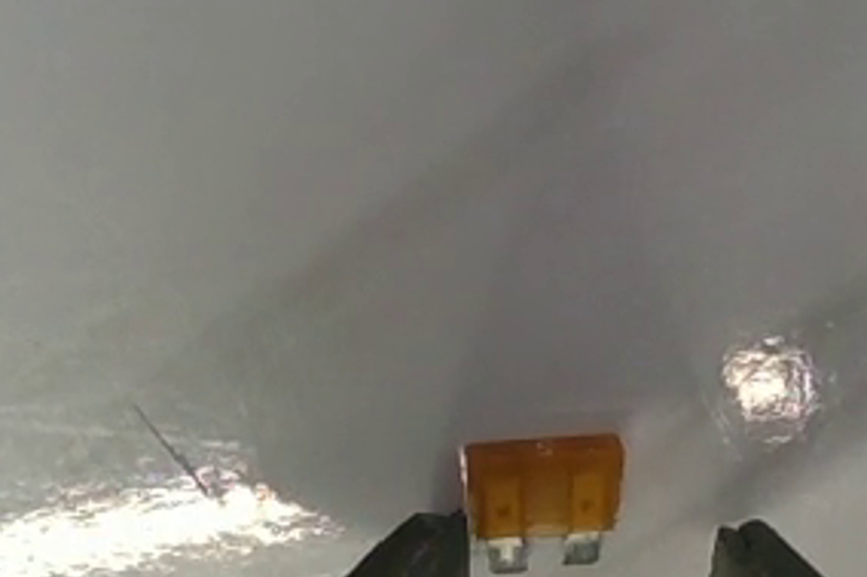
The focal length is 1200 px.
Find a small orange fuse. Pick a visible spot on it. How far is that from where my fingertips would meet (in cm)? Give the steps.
Where the fingertips would meet: pixel (564, 544), depth ~ 14.9 cm
Small orange fuse: pixel (551, 483), depth ~ 14.7 cm
Ahead = object depth - fingertip depth = 14.7 - 14.9 = -0.2 cm
Right of the fingertips ~ -0.2 cm
Down from the fingertips ~ -0.8 cm
Distance = sqrt(ahead**2 + right**2 + down**2) = sqrt((-0.2)**2 + (-0.2)**2 + (-0.8)**2) = 0.8 cm
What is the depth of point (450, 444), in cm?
14.7
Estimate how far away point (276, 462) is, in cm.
14.4
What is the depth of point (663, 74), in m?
0.129
